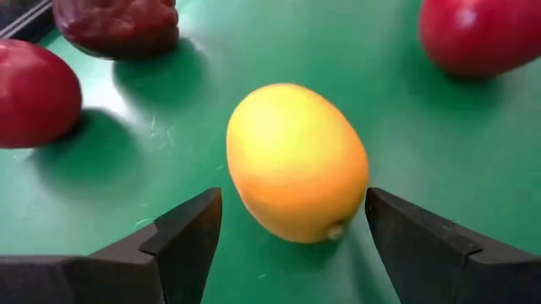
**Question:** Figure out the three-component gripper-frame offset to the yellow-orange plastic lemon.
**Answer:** left by 2 millimetres / up by 21 millimetres / back by 8 millimetres

